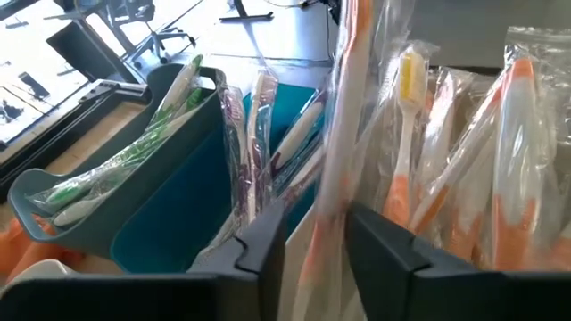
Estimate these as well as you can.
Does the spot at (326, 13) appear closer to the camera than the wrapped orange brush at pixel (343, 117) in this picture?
no
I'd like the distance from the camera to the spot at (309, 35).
approx. 2.37 m
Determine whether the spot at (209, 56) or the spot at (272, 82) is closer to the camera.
the spot at (272, 82)
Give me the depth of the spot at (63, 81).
approx. 2.82 m
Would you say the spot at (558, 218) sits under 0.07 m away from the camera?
no
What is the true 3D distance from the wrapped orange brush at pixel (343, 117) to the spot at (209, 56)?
approx. 2.95 m
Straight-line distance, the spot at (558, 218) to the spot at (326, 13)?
approx. 2.74 m
